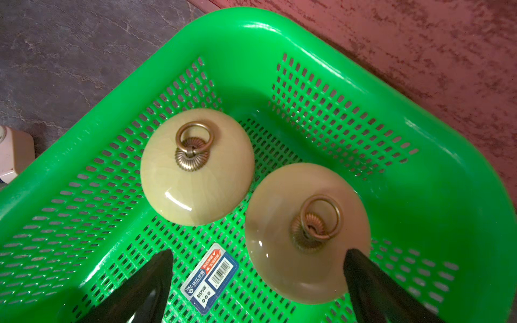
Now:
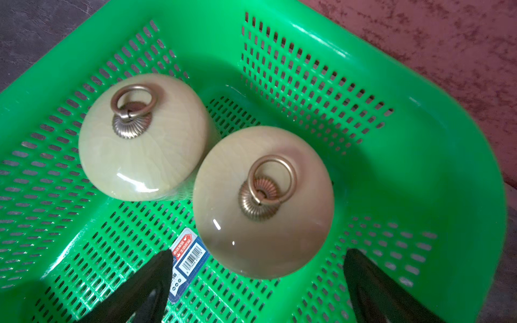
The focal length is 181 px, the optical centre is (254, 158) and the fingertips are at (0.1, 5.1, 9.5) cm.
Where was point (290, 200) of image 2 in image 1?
[336, 237]
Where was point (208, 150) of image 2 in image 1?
[254, 181]
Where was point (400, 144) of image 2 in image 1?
[424, 179]
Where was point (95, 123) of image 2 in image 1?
[157, 155]
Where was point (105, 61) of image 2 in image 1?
[159, 94]
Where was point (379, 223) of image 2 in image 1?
[400, 248]
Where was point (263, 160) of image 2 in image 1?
[313, 198]
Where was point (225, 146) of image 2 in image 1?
[276, 181]
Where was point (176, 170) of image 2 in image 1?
[229, 200]
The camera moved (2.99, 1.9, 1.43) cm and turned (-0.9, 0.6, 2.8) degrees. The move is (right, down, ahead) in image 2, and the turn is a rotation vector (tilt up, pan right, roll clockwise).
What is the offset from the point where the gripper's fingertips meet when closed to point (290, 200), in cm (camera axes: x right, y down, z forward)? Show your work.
Match in image 1: (336, 237)
Lens distortion: small
Corrected for the turn = (336, 237) rotated by (0.9, -0.6, -2.8) degrees = (337, 229)
Parallax in x = 337 - 290 = 47 px
Pixels from centre = 337 - 254 = 83 px
Depth = (focal length * move right - pixels from centre * move ahead) / parallax = (181 * 2.99 - 83 * 1.43) / 47 = (541.19 - 118.69) / 47 = 422.5 / 47 = 9.0 cm
Right of the camera ≈ 1.7 cm
Down from the camera ≈ 1.9 cm
From the fingertips = (right, down, depth) - fingertips = (1.7, 1.9, 9.0) - (0.1, 5.1, 9.5) = (1.6, -3.2, -0.5) cm
Would the fingertips close on that exact spot? no
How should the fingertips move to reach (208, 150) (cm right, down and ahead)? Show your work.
Match in image 1: (254, 181)
Lens distortion: small
Corrected for the turn = (254, 181) rotated by (0.9, -0.6, -2.8) degrees = (253, 178)
Parallax in x = 253 - 208 = 45 px
Pixels from centre = 253 - 254 = -1 px
Depth = (focal length * move right - pixels from centre * move ahead) / parallax = (181 * 2.99 - (-1) * 1.43) / 45 = (541.19 - (-1.43)) / 45 = 542.62 / 45 = 12.1 cm
Right of the camera = (x - centre x) * depth / focal length = (208 - 254) * 12.1 / 181 = -3.1 cm
Down from the camera = (y - centre y) * depth / focal length = (150 - 158) * 12.1 / 181 = -0.5 cm
From the fingertips = (right, down, depth) - fingertips = (-3.1, -0.5, 12.1) - (0.1, 5.1, 9.5) = (-3.2, -5.6, 2.6) cm
Would the fingertips close on that exact spot? no
